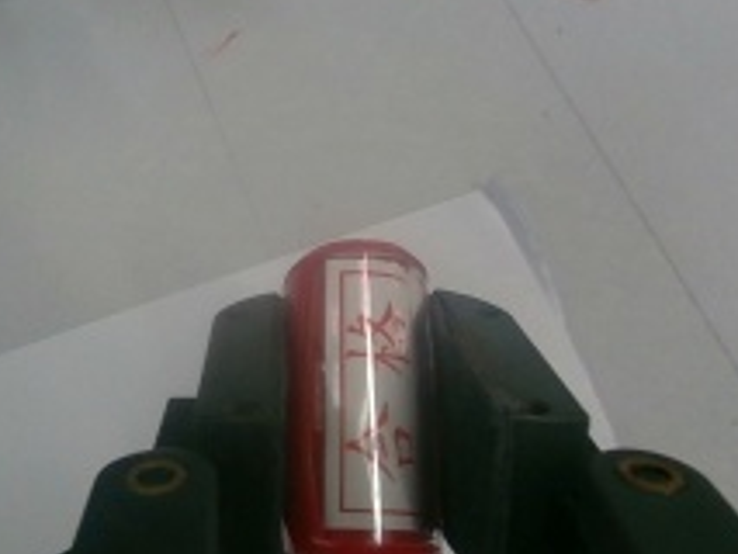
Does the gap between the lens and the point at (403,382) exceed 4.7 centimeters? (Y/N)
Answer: Y
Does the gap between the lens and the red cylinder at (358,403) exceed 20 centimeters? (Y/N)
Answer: N
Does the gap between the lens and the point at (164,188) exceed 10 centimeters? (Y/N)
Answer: Y
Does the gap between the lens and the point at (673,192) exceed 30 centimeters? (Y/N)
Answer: N
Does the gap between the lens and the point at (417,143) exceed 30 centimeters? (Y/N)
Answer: N
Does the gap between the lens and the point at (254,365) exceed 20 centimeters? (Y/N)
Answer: N
